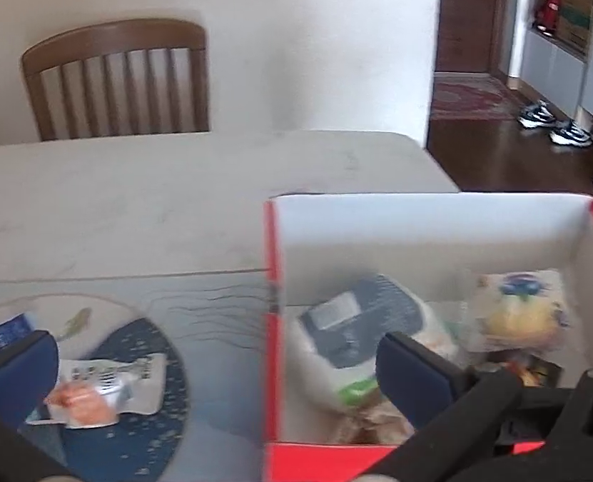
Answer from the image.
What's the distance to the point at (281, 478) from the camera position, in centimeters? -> approximately 25.0 cm
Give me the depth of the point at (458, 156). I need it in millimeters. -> approximately 2340 mm
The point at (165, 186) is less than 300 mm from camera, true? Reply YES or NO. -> NO
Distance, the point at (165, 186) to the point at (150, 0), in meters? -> approximately 0.792 m
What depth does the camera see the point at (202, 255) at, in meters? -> approximately 0.513 m
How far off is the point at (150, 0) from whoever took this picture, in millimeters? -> approximately 1172 mm
